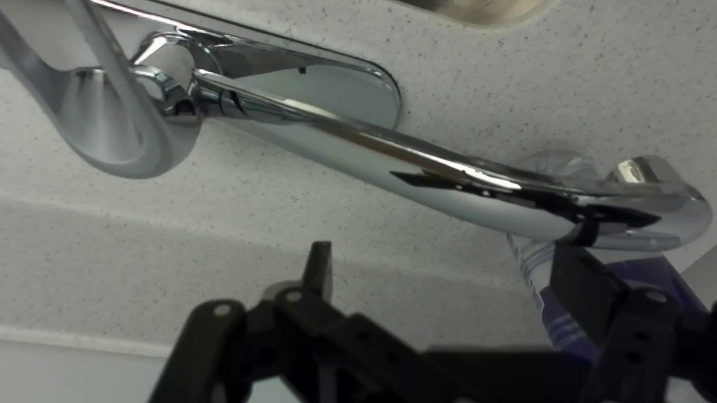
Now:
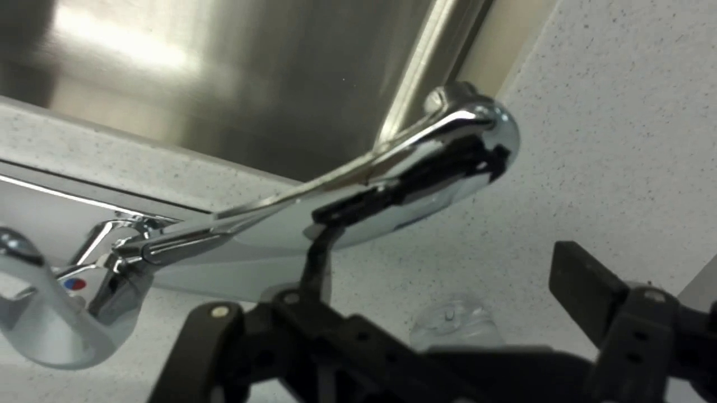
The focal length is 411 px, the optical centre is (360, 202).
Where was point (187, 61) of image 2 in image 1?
out of view
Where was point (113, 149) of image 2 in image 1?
out of view
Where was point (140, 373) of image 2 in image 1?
[209, 227]
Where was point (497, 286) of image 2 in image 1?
[603, 131]
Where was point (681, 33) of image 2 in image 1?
out of view
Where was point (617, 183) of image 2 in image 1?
out of view
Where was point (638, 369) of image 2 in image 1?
on the gripper
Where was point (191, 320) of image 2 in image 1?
on the gripper
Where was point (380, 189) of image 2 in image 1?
moved
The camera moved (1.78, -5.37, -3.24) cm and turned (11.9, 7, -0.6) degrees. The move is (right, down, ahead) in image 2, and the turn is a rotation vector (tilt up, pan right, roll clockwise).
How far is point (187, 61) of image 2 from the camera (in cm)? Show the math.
Same point in image 1: out of view, so can't triangulate
Depth by eye ≈ 36.1 cm
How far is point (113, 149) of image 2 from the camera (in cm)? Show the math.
Same point in image 1: out of view, so can't triangulate
Depth by eye ≈ 24.1 cm
